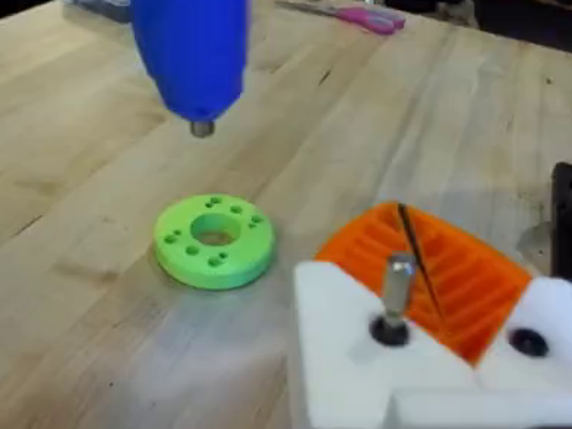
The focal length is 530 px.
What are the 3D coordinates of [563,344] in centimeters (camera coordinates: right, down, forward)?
(5.7, 2.7, 11.2)

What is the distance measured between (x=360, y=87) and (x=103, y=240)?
1.308 feet

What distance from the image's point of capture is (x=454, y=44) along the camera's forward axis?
830 mm

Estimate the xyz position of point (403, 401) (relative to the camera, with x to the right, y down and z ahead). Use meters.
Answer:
(0.019, 0.030, 0.088)

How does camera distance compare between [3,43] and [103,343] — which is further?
[3,43]

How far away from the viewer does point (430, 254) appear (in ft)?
0.460

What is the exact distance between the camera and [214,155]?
1.661 ft

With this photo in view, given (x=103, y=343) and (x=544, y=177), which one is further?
(x=544, y=177)

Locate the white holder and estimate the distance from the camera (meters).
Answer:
(451,375), 0.105 meters

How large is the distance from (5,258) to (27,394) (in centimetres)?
11.6

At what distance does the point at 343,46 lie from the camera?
772mm

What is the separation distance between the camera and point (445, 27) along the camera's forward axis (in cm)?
89.5

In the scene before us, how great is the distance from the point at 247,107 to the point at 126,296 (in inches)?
11.64

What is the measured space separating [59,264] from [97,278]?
3.1 centimetres

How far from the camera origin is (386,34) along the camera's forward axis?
82.8 centimetres

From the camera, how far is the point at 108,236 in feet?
1.324

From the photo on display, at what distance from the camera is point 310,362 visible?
104mm

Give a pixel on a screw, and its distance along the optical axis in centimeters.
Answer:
(392, 293), 11.4 centimeters
